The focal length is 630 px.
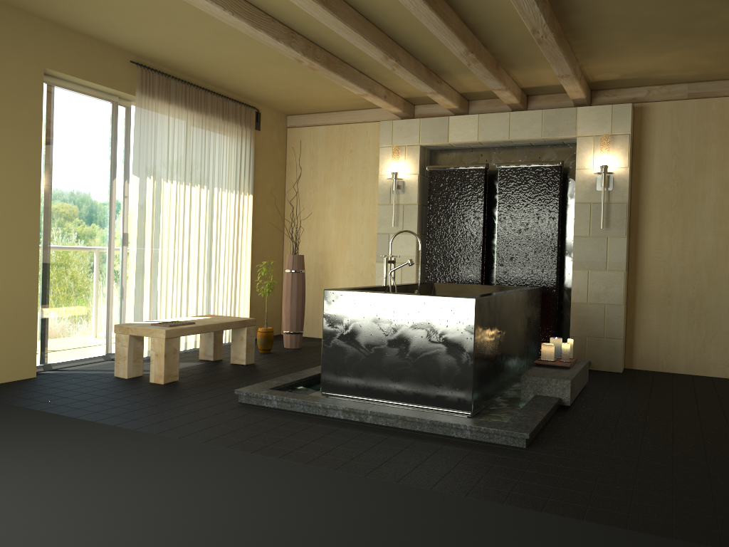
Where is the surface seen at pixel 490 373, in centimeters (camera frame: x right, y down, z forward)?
(83, 73, 419)

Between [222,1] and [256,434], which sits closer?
[256,434]

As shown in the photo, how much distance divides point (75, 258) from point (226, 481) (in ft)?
10.6

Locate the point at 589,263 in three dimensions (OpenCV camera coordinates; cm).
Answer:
(207, -1, 581)

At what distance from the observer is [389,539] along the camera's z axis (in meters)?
2.20

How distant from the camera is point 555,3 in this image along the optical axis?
4098 mm

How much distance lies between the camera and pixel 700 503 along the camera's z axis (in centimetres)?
262

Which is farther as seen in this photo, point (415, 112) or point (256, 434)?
point (415, 112)

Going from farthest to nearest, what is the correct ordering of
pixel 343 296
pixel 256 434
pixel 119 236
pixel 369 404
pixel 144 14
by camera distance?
1. pixel 119 236
2. pixel 144 14
3. pixel 343 296
4. pixel 369 404
5. pixel 256 434

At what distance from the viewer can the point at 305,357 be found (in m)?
6.03

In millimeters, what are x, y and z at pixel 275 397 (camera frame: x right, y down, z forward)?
(-561, 842, 3995)

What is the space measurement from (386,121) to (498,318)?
310 cm

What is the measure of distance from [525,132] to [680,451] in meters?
3.54

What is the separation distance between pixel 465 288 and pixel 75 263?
3.40 metres

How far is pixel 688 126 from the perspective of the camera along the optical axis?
575cm

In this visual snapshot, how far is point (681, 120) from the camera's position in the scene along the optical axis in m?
5.78

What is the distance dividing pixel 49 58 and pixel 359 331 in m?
3.11

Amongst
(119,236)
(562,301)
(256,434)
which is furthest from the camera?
(562,301)

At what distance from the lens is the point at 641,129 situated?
5922 millimetres

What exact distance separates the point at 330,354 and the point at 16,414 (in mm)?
1913

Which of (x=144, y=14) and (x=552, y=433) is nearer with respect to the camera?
(x=552, y=433)

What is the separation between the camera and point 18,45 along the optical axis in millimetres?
4518

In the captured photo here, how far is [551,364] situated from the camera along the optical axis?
465 cm
